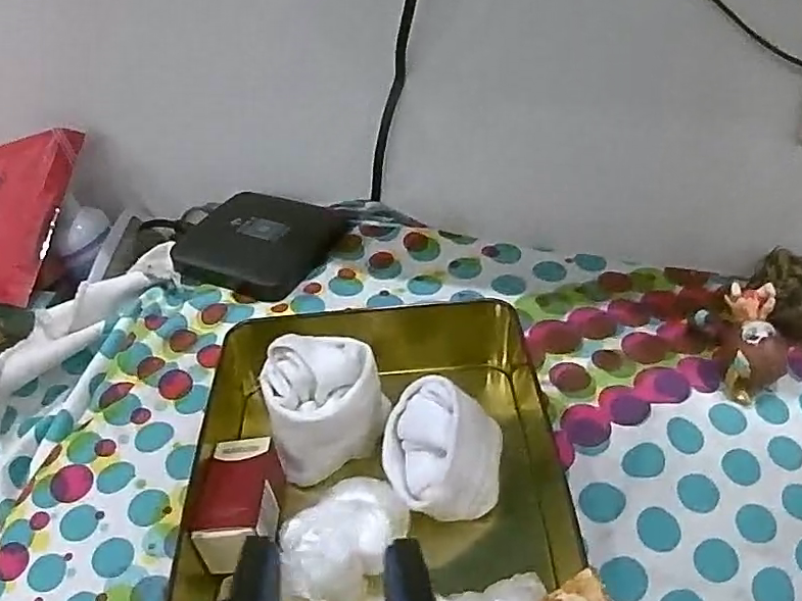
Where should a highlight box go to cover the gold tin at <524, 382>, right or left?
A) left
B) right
B
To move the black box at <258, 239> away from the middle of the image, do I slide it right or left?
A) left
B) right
A
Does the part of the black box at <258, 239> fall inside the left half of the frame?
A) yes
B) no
A
